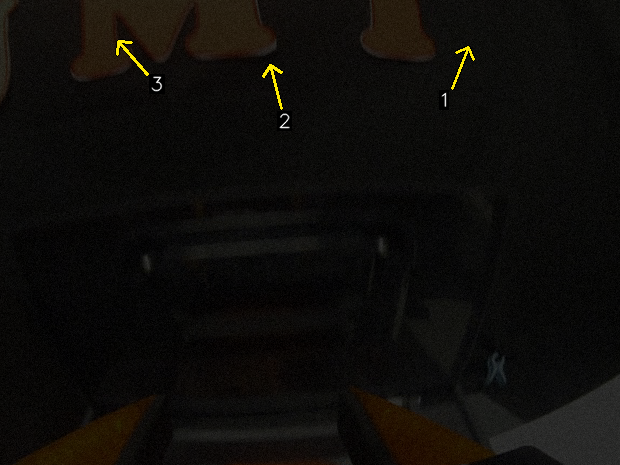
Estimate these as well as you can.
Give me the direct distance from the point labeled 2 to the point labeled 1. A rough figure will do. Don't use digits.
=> Forty-three centimetres.
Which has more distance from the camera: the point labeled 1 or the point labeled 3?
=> The point labeled 1.
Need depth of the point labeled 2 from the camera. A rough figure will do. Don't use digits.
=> Fifty-seven centimetres.
